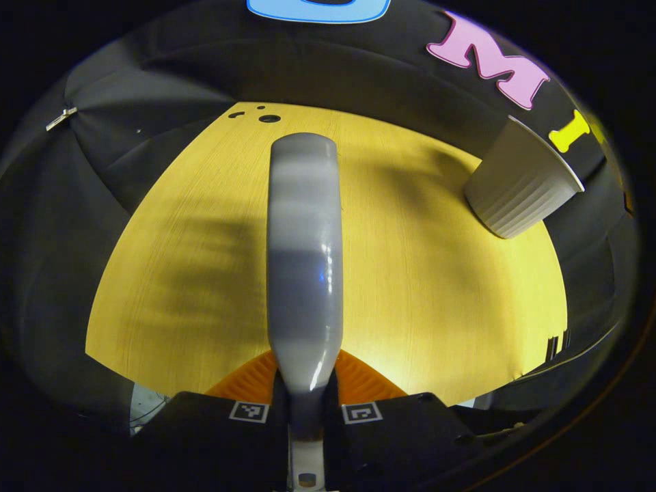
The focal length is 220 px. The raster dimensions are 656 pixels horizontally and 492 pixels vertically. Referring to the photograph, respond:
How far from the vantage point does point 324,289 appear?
10.3cm

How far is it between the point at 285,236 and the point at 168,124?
68.3 centimetres

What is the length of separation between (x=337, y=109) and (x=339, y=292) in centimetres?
64.3

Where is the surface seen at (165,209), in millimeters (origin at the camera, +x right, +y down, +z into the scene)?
(-251, -67, 266)

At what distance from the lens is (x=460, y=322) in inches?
10.24

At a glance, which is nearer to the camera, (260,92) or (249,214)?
(249,214)

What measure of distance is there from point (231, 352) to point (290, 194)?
198 millimetres

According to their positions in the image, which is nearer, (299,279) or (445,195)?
(299,279)

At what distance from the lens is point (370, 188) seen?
0.357 metres

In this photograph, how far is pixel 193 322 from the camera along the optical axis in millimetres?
198

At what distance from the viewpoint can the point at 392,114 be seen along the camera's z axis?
518 mm

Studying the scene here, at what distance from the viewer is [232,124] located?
423mm

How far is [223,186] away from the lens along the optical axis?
30.5 centimetres

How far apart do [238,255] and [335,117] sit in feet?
1.644

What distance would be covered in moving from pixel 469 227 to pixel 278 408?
0.438 meters

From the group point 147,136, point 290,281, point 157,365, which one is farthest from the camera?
point 147,136

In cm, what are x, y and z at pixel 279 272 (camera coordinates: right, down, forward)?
(-2.3, 1.5, 10.2)

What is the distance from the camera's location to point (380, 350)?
22.8 cm

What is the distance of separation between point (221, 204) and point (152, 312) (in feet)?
0.647

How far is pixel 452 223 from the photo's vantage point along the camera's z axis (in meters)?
0.361

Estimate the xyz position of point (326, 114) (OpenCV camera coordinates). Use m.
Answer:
(0.007, -0.417, 0.510)

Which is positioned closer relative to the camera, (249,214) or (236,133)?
(249,214)

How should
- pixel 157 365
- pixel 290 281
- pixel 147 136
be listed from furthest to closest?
pixel 147 136
pixel 157 365
pixel 290 281
